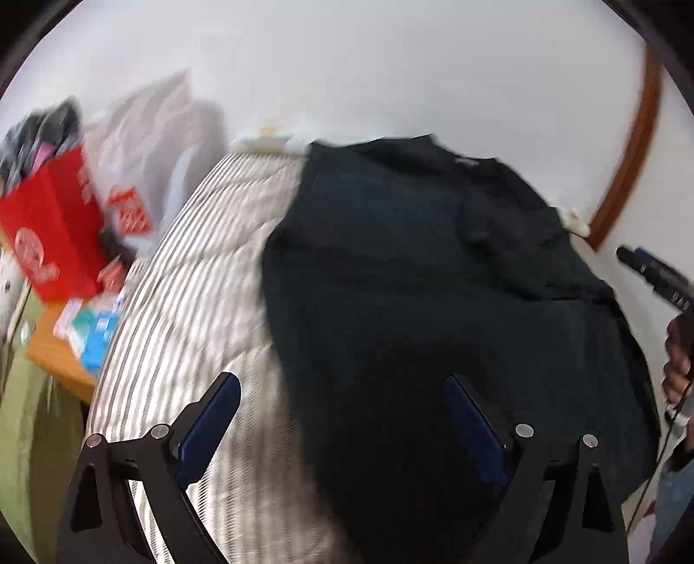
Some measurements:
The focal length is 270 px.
Q1. What's the depth of the striped mattress at x=195, y=278 in this frame?
A1. 18.5 cm

Q2. Please tell me the depth of the spot at pixel x=319, y=86 as seen from the camera.
A2. 34.9 cm

Q3. What distance separates the spot at pixel x=470, y=434 from the camera?
A3. 8.1 cm

Q4. From where this photo was taken, how far away is the spot at pixel x=489, y=342?
A4. 17.1 cm

Q5. In this photo, does the spot at pixel x=157, y=394 lie less than 7 cm from the point the shot was taken from?
A5. No

